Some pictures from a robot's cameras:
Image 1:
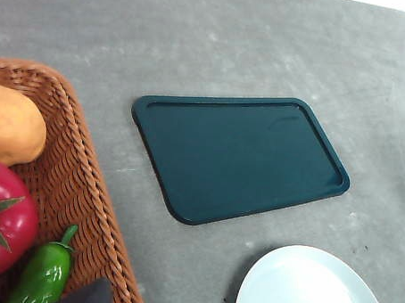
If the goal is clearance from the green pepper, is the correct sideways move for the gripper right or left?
Right.
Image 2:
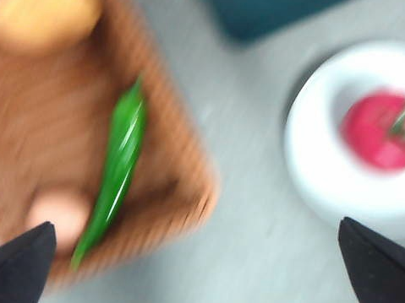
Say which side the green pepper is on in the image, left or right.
Left.
